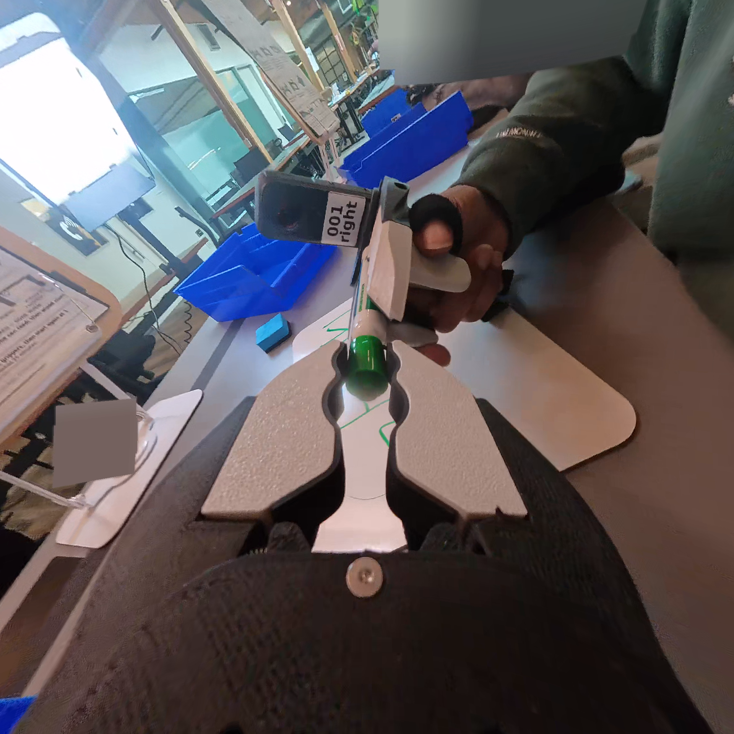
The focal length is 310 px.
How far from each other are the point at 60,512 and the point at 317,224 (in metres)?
3.24

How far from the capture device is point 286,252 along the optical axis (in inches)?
27.38

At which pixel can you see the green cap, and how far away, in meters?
[367,371], 0.121 meters

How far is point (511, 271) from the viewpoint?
0.887 ft

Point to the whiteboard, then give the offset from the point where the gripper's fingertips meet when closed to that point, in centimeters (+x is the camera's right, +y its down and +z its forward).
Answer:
(536, 397), offset (11.2, 2.9, 5.9)

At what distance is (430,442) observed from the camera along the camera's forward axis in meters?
0.08

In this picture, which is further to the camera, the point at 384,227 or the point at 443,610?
the point at 384,227

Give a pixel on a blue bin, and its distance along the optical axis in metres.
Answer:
(254, 286), 0.495 metres

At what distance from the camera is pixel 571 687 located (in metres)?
0.04

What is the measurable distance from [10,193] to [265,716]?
232.56 inches

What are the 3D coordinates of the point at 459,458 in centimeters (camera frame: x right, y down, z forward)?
(2.3, 2.2, 7.5)

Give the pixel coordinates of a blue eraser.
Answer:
(273,332)

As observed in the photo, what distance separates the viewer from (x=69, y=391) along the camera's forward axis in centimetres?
161.4

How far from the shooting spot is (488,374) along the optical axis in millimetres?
235

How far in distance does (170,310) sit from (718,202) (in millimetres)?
5730

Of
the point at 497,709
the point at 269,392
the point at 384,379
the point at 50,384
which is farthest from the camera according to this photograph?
the point at 50,384

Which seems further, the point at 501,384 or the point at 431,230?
the point at 501,384

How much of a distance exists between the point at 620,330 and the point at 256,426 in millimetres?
235

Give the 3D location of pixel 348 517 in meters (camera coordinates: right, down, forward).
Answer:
(-0.013, 0.106, 0.218)

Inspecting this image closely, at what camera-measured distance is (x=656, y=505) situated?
0.468ft

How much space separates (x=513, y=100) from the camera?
2.340 feet
